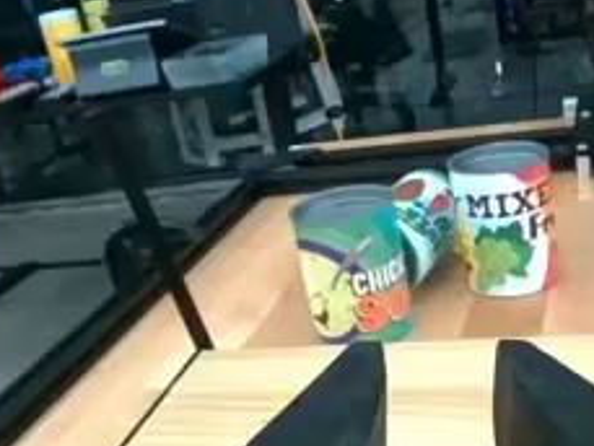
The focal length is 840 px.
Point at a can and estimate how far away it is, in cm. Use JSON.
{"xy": [346, 229], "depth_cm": 48.9}
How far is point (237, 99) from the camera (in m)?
2.23
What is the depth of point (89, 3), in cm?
238.5
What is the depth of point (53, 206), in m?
3.73
